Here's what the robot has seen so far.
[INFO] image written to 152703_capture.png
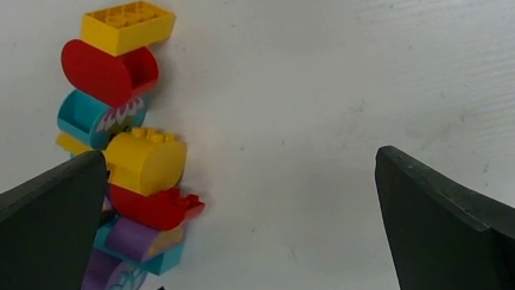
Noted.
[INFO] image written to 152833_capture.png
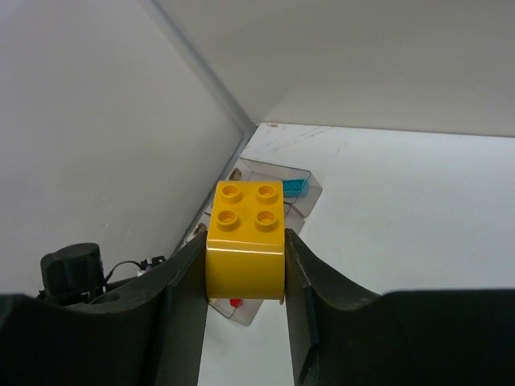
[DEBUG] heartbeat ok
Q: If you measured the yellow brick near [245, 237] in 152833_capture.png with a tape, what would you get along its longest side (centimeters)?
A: Approximately 5.3 cm
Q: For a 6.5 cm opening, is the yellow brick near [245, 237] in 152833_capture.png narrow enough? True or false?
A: True
